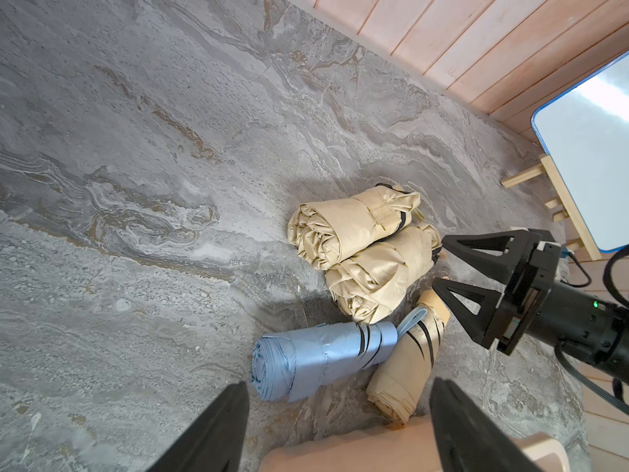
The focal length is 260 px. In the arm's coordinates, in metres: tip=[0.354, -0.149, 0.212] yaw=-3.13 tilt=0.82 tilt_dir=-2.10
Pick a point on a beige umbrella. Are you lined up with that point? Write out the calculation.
Beige umbrella: at (332, 228)
Spot straight below the gripper: (243, 334)
Gap right in the image ≈ 0.064 m
Gap up in the image ≈ 0.094 m
Image right, in the arm's axes = (cos(yaw), sin(yaw)) = (cos(-3.13), sin(-3.13)) = (-1.000, -0.012)
Image up, in the arm's axes = (-sin(yaw), cos(yaw)) = (0.012, -1.000)
Move = gap right · image right + gap up · image up = 0.064 · (-1.000, -0.012) + 0.094 · (0.012, -1.000) = (-0.063, -0.095) m
Target = tip + move = (0.354, -0.149) + (-0.063, -0.095) = (0.291, -0.244) m
Distance to move = √((-0.063)² + (-0.095)²) = 0.114 m
Lined up (within 0.02 m)? 0.114 ≥ 0.02, so no
